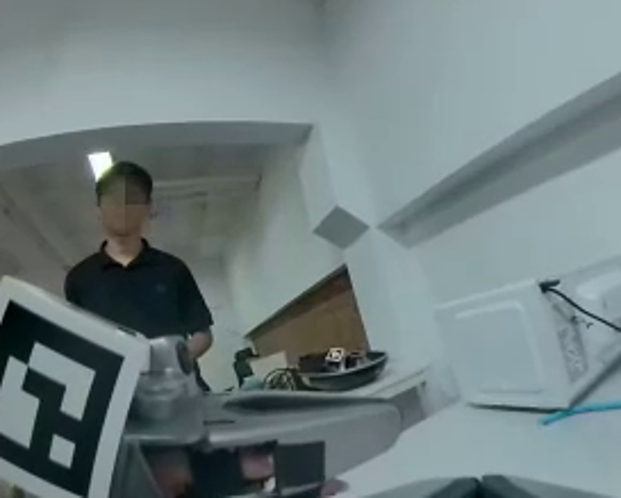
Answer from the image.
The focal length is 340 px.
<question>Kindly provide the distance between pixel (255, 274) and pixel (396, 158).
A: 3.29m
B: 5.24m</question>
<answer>A</answer>
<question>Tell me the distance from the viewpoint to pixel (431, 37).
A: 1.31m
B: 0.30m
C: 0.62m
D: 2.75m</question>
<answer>A</answer>
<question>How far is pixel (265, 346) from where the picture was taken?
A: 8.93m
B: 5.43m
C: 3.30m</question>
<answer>B</answer>
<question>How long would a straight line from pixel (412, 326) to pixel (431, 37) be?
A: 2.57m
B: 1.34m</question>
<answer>B</answer>
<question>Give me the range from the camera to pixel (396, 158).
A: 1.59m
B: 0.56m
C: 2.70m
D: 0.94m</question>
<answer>A</answer>
